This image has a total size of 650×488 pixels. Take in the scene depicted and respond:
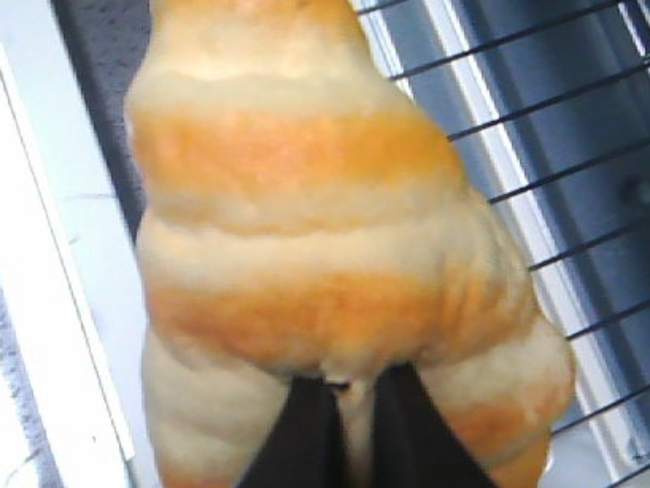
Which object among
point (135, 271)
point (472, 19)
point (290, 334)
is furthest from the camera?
point (472, 19)

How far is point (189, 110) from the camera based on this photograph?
0.370ft

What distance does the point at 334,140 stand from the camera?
0.368ft

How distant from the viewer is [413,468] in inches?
3.35

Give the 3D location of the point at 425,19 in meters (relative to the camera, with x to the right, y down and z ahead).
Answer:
(0.036, -0.080, 0.275)

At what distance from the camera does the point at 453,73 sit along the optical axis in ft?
0.89

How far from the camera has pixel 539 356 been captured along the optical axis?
0.13 m

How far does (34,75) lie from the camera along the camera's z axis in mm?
262

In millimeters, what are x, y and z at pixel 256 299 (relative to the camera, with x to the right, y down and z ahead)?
(-9, 8, 109)

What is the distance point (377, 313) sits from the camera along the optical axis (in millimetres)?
109

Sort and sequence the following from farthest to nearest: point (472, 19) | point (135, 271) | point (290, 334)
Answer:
1. point (472, 19)
2. point (135, 271)
3. point (290, 334)

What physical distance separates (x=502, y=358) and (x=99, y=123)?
190 mm

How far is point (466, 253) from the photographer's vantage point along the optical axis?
0.403 feet

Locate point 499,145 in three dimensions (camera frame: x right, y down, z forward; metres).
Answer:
(0.062, -0.035, 0.273)

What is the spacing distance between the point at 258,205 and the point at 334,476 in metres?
0.04

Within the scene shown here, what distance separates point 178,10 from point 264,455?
67 mm

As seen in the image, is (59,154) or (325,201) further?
(59,154)

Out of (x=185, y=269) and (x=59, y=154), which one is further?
(x=59, y=154)

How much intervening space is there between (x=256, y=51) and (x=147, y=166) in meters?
0.02

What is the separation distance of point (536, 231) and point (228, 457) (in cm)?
17.9

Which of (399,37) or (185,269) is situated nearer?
(185,269)

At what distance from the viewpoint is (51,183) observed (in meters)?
0.26

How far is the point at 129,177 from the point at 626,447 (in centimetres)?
19.2
